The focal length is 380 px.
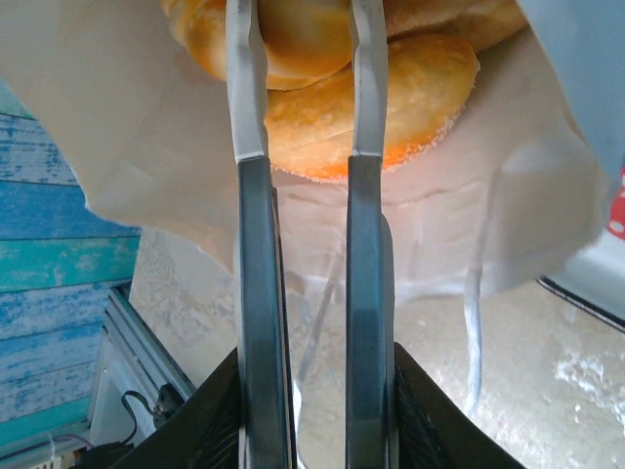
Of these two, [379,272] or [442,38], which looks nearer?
[379,272]

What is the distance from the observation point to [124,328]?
59.6 cm

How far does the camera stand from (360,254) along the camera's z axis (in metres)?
0.081

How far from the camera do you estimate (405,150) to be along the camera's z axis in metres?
0.163

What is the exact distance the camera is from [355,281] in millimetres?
80

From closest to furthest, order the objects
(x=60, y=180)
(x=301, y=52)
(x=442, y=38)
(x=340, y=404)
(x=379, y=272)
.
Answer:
(x=379, y=272)
(x=301, y=52)
(x=442, y=38)
(x=340, y=404)
(x=60, y=180)

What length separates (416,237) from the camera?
10.07 inches

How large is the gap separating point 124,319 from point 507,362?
0.555 metres

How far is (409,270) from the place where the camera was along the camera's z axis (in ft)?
0.867

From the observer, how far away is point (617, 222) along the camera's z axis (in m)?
0.191

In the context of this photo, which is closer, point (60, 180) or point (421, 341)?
point (421, 341)

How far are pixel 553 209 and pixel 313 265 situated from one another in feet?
0.588

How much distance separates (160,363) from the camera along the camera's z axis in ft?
1.708

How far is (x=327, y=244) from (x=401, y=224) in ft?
0.232

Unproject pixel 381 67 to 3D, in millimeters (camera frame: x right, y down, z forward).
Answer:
(17, -40, 92)

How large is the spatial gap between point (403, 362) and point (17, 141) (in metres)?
0.554

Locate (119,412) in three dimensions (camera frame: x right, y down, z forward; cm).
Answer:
(-31.1, 29.1, 61.2)
